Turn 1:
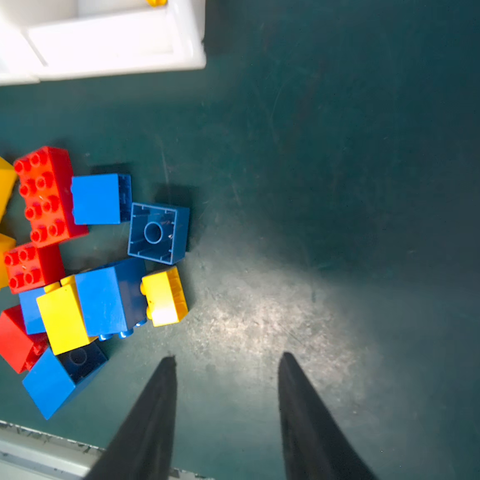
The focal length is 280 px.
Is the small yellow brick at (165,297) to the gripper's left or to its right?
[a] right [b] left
b
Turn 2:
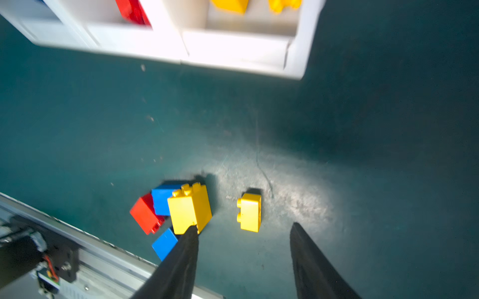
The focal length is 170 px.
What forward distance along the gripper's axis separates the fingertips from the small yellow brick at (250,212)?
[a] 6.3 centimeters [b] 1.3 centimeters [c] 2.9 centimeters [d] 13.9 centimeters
a
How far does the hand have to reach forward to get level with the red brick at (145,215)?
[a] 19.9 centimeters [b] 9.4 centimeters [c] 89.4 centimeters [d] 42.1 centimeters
b
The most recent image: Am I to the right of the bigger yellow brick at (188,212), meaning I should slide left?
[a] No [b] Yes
b
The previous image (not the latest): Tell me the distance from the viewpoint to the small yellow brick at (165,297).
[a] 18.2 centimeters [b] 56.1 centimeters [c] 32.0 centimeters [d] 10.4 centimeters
a
